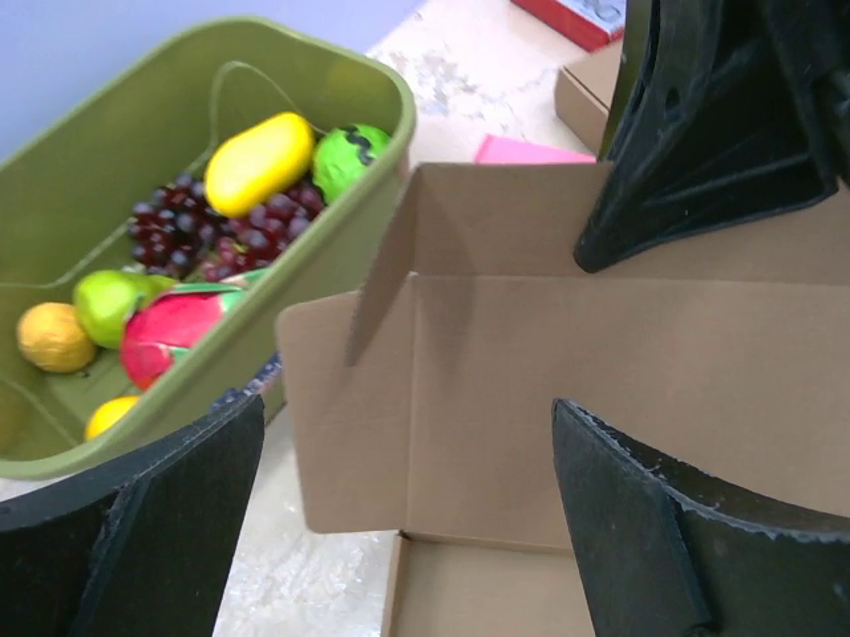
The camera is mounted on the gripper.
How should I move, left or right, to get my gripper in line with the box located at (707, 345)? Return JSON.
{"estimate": "right"}
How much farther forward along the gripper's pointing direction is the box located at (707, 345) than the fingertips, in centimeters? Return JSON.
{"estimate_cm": 6}
